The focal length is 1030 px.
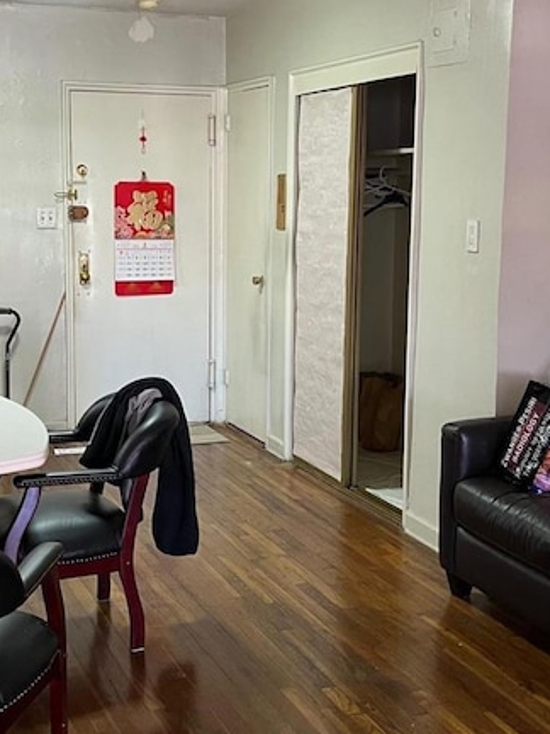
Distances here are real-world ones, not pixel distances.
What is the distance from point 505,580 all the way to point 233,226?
3.27m

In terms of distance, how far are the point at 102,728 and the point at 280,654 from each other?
70 cm

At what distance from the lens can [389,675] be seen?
325 centimetres

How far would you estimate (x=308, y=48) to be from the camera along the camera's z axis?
201 inches

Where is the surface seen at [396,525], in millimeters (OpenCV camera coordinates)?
(539, 706, 4642)

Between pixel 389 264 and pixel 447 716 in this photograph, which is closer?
pixel 447 716

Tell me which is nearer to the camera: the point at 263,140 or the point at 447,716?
the point at 447,716

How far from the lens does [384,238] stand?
5940 millimetres

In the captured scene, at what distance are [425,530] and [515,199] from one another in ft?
4.74

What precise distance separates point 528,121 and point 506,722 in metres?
2.11

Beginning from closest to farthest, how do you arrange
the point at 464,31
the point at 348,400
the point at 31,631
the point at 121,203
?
the point at 31,631, the point at 464,31, the point at 348,400, the point at 121,203

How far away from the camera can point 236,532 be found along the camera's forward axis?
178 inches

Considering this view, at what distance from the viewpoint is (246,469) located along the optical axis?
551cm

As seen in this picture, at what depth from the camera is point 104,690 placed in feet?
10.2

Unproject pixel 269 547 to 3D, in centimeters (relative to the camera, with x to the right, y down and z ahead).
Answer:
(-3, 76, 436)

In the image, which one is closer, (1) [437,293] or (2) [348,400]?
(1) [437,293]

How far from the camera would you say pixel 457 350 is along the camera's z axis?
4.18 metres

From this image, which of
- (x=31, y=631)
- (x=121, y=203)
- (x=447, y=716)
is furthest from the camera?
(x=121, y=203)

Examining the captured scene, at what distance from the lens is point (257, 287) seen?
234 inches

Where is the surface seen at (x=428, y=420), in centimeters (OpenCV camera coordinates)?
(65, 22, 439)

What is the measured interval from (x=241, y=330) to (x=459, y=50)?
2.58 metres

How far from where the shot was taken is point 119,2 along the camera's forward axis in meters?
5.58

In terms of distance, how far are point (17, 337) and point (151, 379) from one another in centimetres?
266
